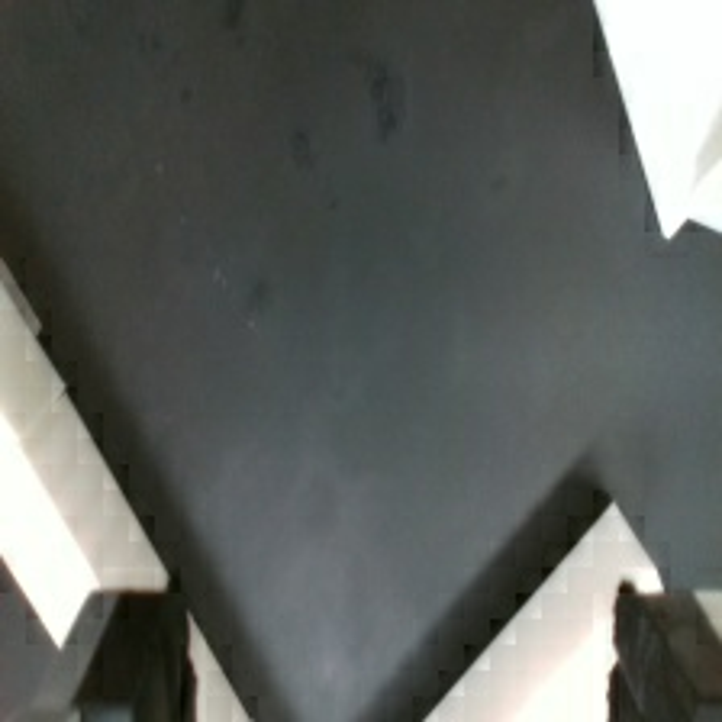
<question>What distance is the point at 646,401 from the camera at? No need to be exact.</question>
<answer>Its depth is about 20 cm.</answer>
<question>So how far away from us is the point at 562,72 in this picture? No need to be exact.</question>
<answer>18 cm.</answer>
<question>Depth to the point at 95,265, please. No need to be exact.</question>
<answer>Roughly 18 cm.</answer>
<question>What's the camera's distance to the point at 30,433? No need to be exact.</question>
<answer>Depth: 16 cm.</answer>
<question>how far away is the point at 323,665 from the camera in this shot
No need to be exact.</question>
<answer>The point at 323,665 sits about 21 cm away.</answer>
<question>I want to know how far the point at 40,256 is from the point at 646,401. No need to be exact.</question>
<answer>About 23 cm, straight-line.</answer>
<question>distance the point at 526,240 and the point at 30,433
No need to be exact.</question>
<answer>~17 cm</answer>
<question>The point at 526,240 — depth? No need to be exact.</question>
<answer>It's about 19 cm away.</answer>
